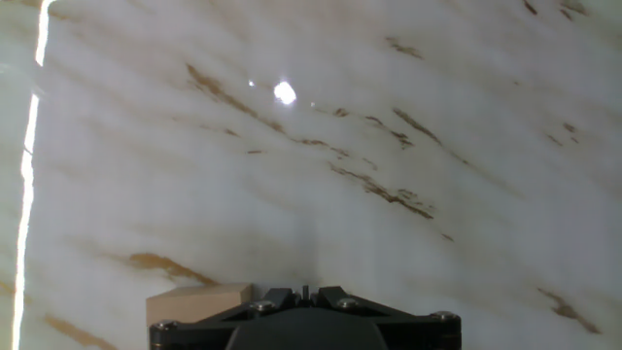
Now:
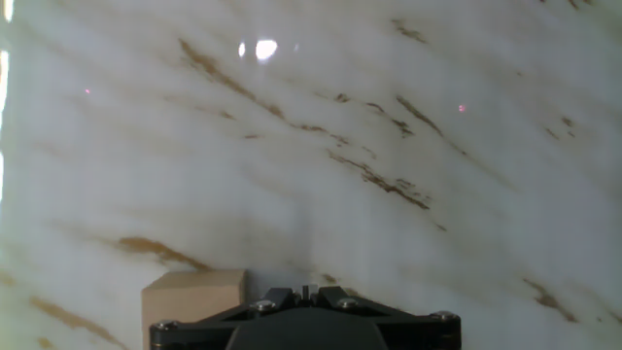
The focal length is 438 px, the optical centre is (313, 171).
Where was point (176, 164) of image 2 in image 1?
[183, 181]
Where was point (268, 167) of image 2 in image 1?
[271, 181]
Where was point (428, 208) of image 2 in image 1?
[431, 217]
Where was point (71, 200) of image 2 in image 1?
[84, 218]
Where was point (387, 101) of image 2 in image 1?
[385, 114]
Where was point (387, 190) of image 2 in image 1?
[389, 200]
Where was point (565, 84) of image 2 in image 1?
[563, 90]
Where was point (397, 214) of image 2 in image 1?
[401, 224]
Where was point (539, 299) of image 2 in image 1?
[557, 310]
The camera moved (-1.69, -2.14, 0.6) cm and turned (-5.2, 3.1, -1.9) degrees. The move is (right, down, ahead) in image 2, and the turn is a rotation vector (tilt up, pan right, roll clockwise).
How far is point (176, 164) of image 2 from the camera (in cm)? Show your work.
In image 1: (183, 181)
Lens distortion: small
With the camera's turn undone = (183, 181) rotated by (5.2, -3.1, 1.9) degrees = (157, 136)
Parallax in y = 136 − 164 = -28 px
Pixels from centre = 136 − 171 = -35 px
Depth = (focal length × move down − pixels from centre × move ahead) / parallax = (438 × (-2.14) − (-35) × 0.6) / (-28) = (-937.32 − (-21)) / (-28) = -916.32 / (-28) = 32.7 cm
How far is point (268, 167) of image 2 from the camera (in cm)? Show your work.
In image 1: (271, 181)
Lens distortion: small
With the camera's turn undone = (271, 181) rotated by (5.2, -3.1, 1.9) degrees = (247, 139)
Parallax in y = 139 − 167 = -28 px
Pixels from centre = 139 − 171 = -32 px
Depth = (focal length × move down − pixels from centre × move ahead) / parallax = (438 × (-2.14) − (-32) × 0.6) / (-28) = (-937.32 − (-19.2)) / (-28) = -918.12 / (-28) = 32.8 cm
